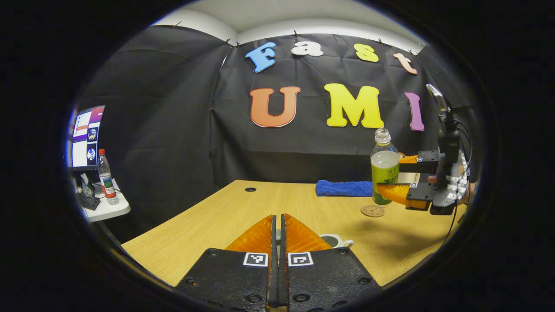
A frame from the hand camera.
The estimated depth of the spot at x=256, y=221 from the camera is 346 mm.
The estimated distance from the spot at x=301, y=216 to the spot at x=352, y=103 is 680 mm.
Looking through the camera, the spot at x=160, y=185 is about 529 mm away.
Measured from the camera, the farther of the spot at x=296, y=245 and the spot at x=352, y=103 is the spot at x=352, y=103.
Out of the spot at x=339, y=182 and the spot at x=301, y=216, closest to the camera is the spot at x=301, y=216.
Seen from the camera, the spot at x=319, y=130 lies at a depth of 690 mm.
